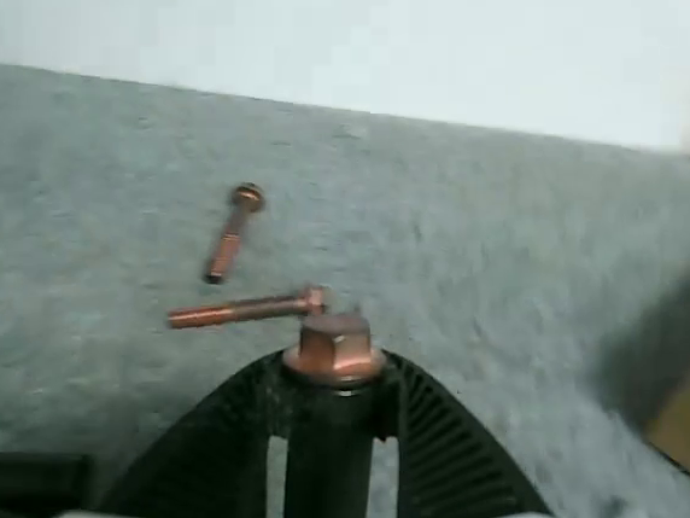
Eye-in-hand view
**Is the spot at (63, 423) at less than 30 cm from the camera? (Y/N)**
Y

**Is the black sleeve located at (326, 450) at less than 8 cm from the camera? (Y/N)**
N

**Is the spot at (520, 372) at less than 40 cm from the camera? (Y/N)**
Y

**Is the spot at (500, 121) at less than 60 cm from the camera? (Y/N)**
Y

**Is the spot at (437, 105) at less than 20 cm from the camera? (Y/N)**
N

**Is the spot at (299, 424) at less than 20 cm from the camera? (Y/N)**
Y

